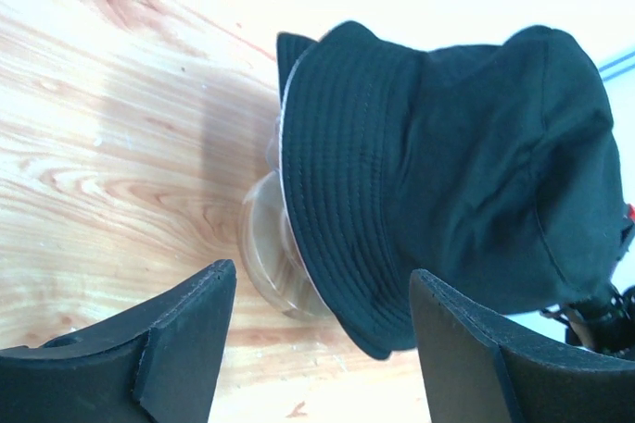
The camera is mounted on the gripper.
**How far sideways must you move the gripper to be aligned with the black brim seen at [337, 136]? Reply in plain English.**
Probably 0.007 m to the right.

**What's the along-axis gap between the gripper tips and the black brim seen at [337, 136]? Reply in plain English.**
Something like 0.105 m.

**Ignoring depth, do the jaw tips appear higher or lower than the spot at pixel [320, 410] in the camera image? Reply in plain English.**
In the camera image, the jaw tips appear higher than the spot at pixel [320, 410].

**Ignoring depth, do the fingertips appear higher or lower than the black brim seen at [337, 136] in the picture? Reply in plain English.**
In the picture, the fingertips appear lower than the black brim seen at [337, 136].

